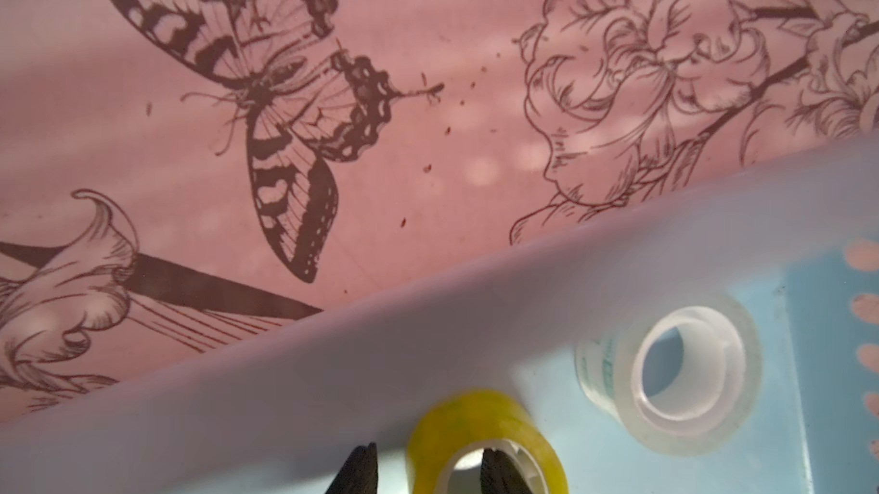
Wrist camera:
how much do we translate the arm in the plane perpendicular to the gripper's axis to target the colourless roll at column 604, row 369 About 49 mm to the right and 26 mm up.
How far must the end effector move forward until its tips are level with the colourless roll at column 604, row 369? 10 mm.
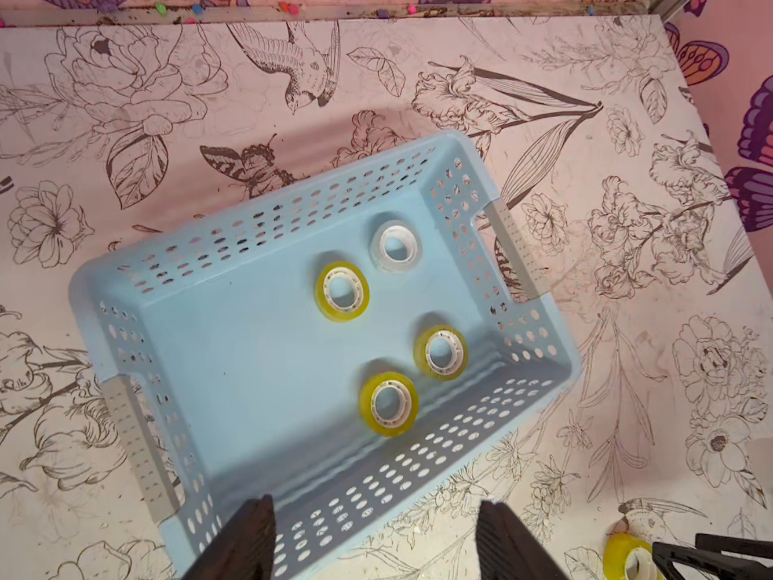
How far must the end effector move forward until its tips are level with the storage box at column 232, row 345? 203 mm.
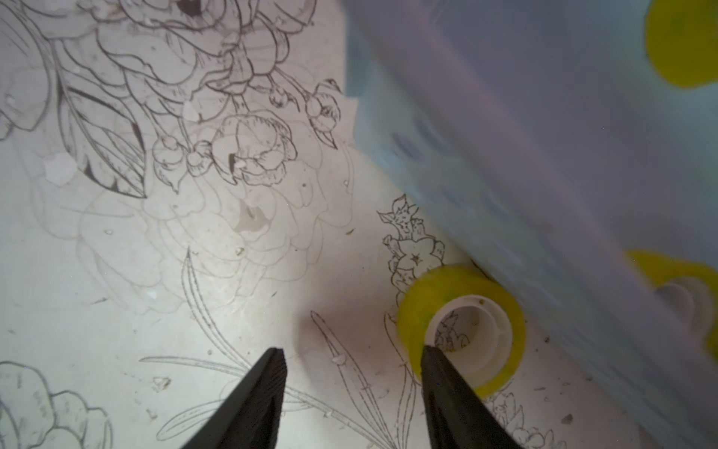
How far must the end effector move forward until its tips are level with the sixth roll at column 438, row 284? 22 mm.
